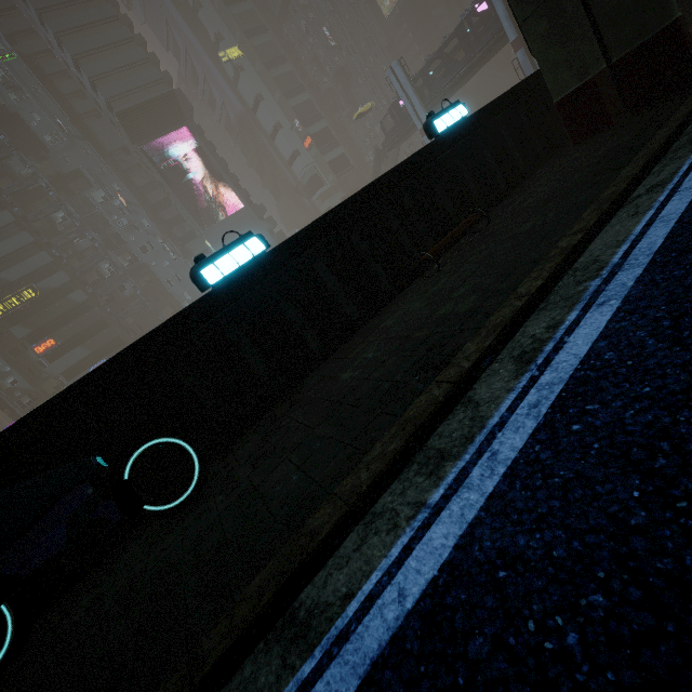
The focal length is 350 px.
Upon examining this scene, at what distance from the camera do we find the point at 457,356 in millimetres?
3141

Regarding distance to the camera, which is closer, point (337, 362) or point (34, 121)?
point (337, 362)

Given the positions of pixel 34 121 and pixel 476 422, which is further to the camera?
pixel 34 121

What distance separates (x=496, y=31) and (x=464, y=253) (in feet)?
141

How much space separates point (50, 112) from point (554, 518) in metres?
70.8

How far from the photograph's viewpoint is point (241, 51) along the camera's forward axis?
67.2m

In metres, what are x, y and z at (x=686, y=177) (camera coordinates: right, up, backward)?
(3.31, 1.63, -3.36)

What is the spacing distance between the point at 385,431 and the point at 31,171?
63536 mm

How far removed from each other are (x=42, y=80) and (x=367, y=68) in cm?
5741

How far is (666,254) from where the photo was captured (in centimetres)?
253

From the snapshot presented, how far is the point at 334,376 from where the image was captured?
16.1ft

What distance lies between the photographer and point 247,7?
215 ft

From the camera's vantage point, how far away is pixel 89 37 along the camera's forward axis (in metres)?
46.6

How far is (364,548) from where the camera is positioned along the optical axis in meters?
1.97

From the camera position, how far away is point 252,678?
5.67ft

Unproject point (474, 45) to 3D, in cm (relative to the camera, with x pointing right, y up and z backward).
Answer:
(1364, 3195, -3684)

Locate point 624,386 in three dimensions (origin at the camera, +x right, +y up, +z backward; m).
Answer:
(1.45, -0.21, -1.81)

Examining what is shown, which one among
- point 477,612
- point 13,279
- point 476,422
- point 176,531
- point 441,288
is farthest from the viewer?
point 13,279

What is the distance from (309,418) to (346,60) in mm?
91487

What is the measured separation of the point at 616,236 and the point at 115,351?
184 ft

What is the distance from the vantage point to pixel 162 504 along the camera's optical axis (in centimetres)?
407

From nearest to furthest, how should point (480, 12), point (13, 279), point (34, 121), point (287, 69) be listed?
point (480, 12)
point (13, 279)
point (34, 121)
point (287, 69)
